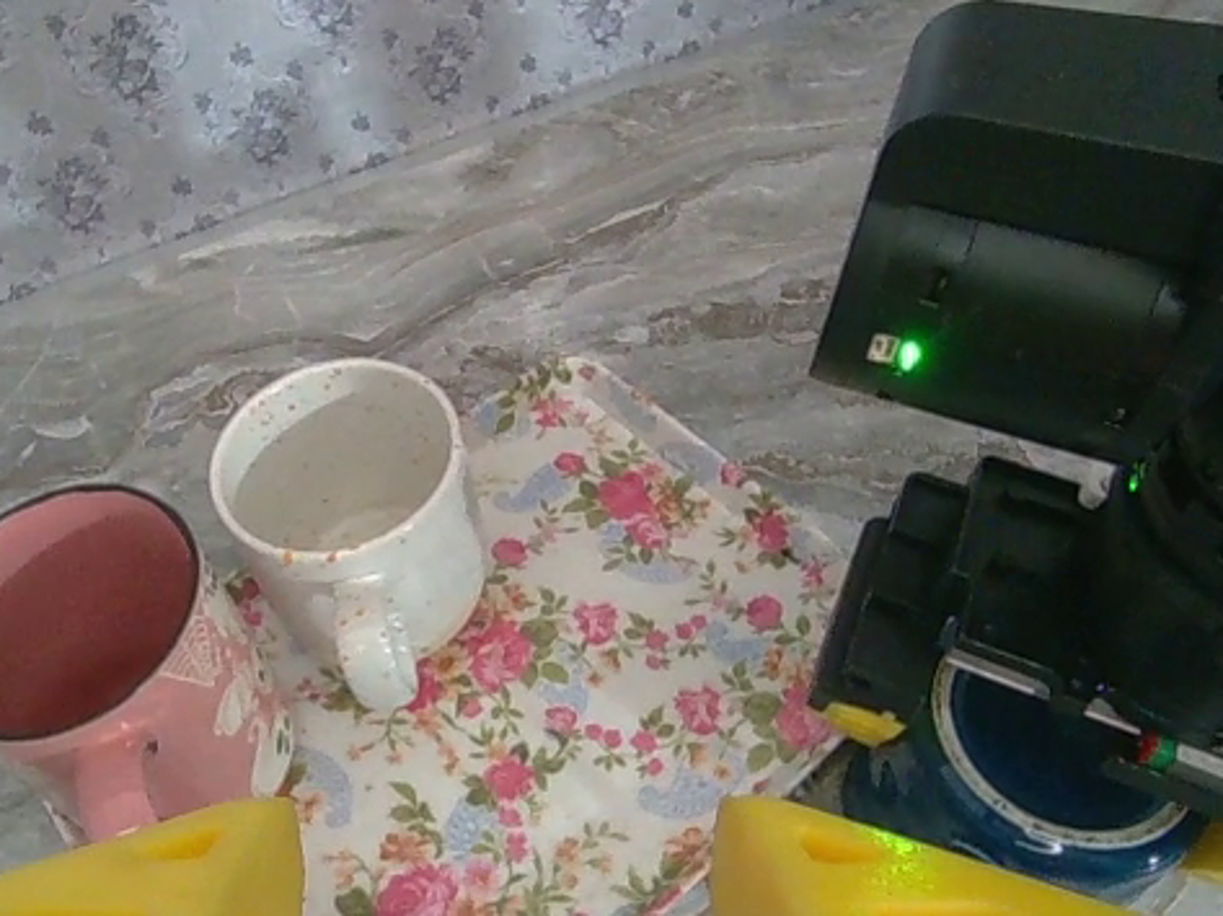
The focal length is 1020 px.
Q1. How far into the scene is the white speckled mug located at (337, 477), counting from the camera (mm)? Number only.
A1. 407

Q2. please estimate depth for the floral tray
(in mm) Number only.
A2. 361

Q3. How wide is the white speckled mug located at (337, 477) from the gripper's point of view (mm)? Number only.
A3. 78

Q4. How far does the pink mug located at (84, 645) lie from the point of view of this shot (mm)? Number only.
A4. 355

